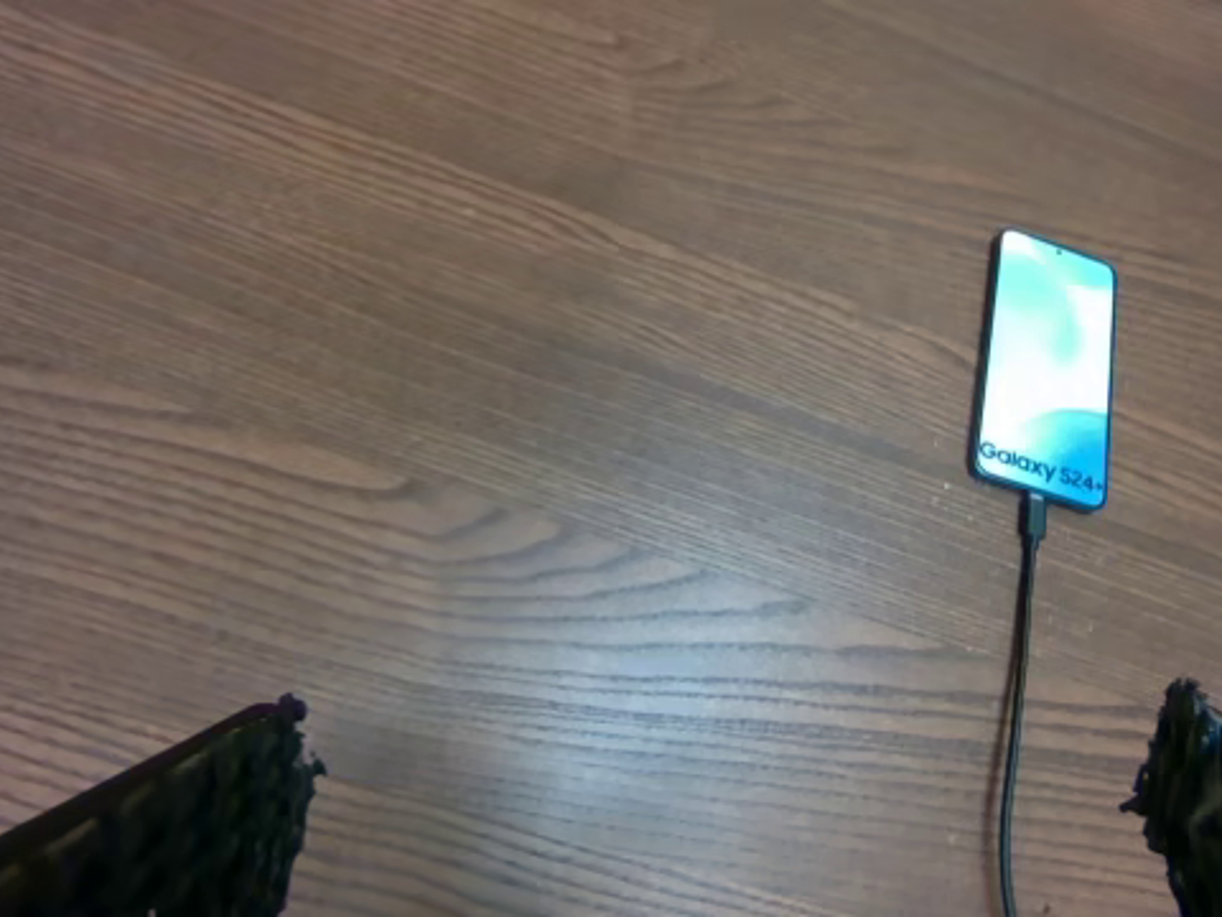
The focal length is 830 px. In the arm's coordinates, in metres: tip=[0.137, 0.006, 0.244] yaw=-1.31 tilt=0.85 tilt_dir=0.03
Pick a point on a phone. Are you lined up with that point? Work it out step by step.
Phone: at (1042, 436)
Where the gripper would land, going straight down: (536, 765)
Error right in the image ≈ 0.246 m
Error up in the image ≈ 0.162 m
Image right, in the arm's axes = (cos(yaw), sin(yaw)) = (cos(-1.31), sin(-1.31)) = (0.258, -0.966)
Image up, in the arm's axes = (-sin(yaw), cos(yaw)) = (0.966, 0.258)
Move = error right × image right + error up × image up = 0.246 × (0.258, -0.966) + 0.162 × (0.966, 0.258) = (0.220, -0.196) m
Goal = tip + move = (0.137, 0.006) + (0.220, -0.196) = (0.357, -0.190) m
Length of the move = √(0.220² + (-0.196)²) = 0.295 m
Lined up (within 0.02 m)? 0.295 ≥ 0.02, so no
